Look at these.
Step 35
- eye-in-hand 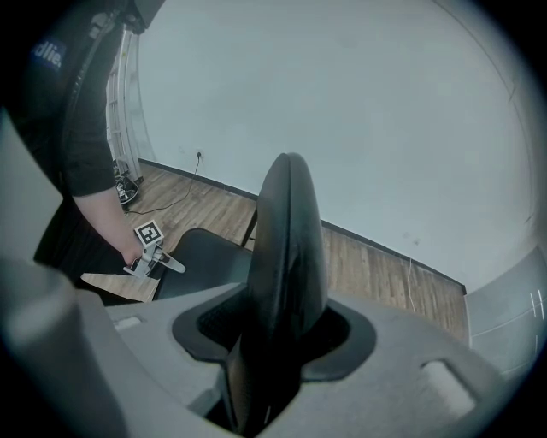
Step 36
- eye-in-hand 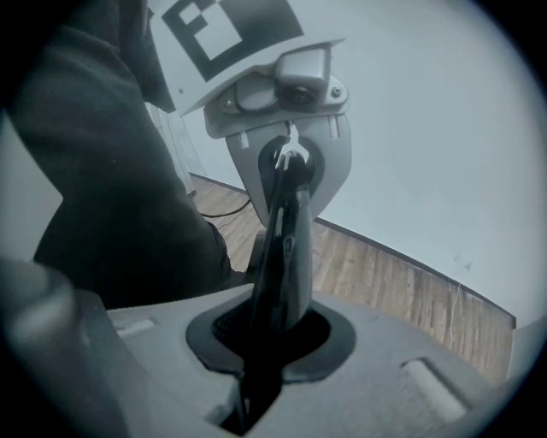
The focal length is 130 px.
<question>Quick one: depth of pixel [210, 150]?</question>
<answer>52.9 inches</answer>
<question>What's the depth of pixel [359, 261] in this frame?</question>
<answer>37.5 inches</answer>
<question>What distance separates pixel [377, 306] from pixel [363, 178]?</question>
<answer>37.1 inches</answer>
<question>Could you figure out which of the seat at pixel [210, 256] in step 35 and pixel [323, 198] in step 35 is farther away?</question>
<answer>Pixel [323, 198] in step 35</answer>
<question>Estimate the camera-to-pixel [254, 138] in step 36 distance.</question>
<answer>2.9 inches</answer>
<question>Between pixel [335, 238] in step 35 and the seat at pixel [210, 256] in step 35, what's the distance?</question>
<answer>45.0 inches</answer>
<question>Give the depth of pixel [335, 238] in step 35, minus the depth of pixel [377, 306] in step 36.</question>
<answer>19.6 inches</answer>
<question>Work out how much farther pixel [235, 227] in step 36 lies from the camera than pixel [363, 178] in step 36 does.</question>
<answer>20.6 inches</answer>
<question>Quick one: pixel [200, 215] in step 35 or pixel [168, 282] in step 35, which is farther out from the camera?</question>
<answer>Pixel [200, 215] in step 35</answer>
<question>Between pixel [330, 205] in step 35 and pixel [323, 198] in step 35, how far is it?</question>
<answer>3.7 inches</answer>
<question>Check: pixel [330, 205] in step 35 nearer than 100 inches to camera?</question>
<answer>Yes</answer>
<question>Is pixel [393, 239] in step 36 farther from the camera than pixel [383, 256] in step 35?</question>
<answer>No</answer>
